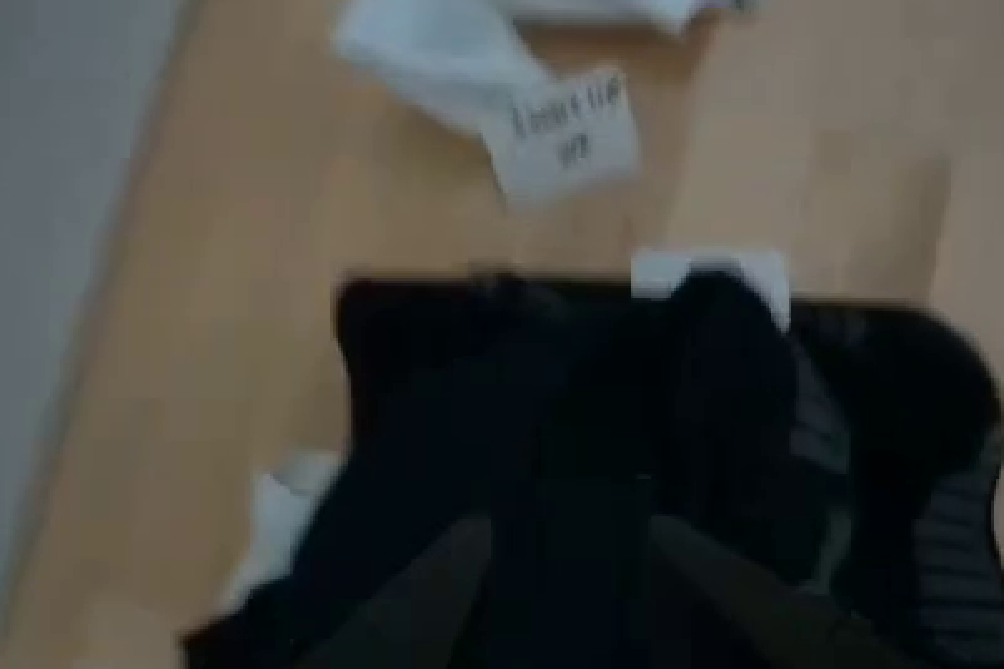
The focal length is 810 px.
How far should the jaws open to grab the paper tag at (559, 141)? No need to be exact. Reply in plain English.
To fit around the paper tag at (559, 141), the fingers should spread 35 mm.

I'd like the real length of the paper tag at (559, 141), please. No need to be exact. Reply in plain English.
End to end, the paper tag at (559, 141) spans about 49 mm.

